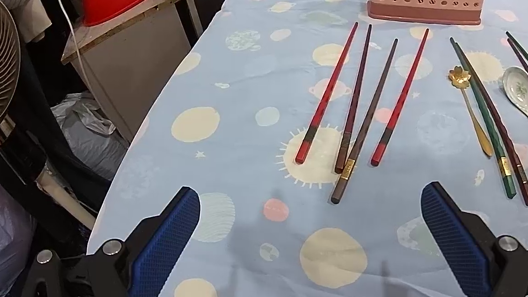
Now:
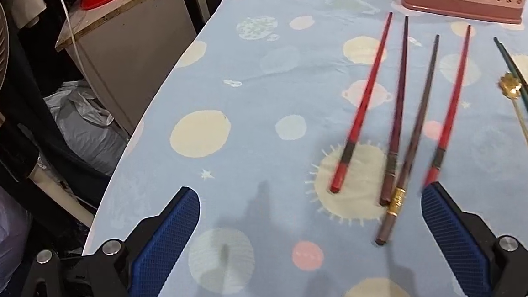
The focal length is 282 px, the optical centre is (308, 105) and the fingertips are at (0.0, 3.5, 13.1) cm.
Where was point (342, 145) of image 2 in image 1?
[306, 128]
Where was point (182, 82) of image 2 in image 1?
[180, 86]
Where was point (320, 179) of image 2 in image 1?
[288, 153]
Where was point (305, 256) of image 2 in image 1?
[274, 210]
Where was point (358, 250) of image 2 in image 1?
[317, 206]
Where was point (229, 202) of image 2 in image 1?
[216, 174]
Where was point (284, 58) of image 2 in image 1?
[264, 64]
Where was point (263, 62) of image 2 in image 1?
[247, 68]
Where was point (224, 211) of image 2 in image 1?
[212, 180]
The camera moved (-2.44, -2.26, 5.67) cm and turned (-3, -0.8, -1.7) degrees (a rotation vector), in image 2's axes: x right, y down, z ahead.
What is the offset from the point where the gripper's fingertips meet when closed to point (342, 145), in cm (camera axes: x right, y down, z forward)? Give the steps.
Same point in image 1: (306, 128)
Lens distortion: small
Without the rotation = (306, 128) rotated by (3, 0.8, 1.7) degrees = (309, 113)
Shift in x = 309 - 342 = -33 px
Pixels from centre = 309 - 308 = 1 px
Depth = (focal length · move right - pixels from centre · move ahead) / shift = (282 · (-2.44) - 1 · 5.67) / (-33) = (-688.08 - 5.67) / (-33) = -693.75 / (-33) = 21.0 cm
Right of the camera = (x - centre x) · depth / focal length = (342 - 308) · 21.0 / 282 = 2.5 cm
Down from the camera = (y - centre y) · depth / focal length = (145 - 105) · 21.0 / 282 = 3.0 cm
Offset = (right, down, depth) - fingertips = (2.5, 3.0, 21.0) - (0.0, 3.5, 13.1) = (2.5, -0.5, 7.9) cm
Is that point where the fingertips would close? no
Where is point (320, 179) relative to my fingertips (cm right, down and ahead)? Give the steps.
Same point in image 1: (288, 153)
Lens distortion: small
Without the rotation = (288, 153) rotated by (3, 0.8, 1.7) degrees = (291, 137)
Shift in y = 137 - 179 = -42 px
Pixels from centre = 137 - 105 = 32 px
Depth = (focal length · move down - pixels from centre · move ahead) / shift = (282 · (-2.26) - 32 · 5.67) / (-42) = (-637.32 - 181.44) / (-42) = -818.76 / (-42) = 19.5 cm
Right of the camera = (x - centre x) · depth / focal length = (320 - 308) · 19.5 / 282 = 0.8 cm
Down from the camera = (y - centre y) · depth / focal length = (179 - 105) · 19.5 / 282 = 5.1 cm
Offset = (right, down, depth) - fingertips = (0.8, 5.1, 19.5) - (0.0, 3.5, 13.1) = (0.8, 1.6, 6.4) cm
Is that point where the fingertips would close? no
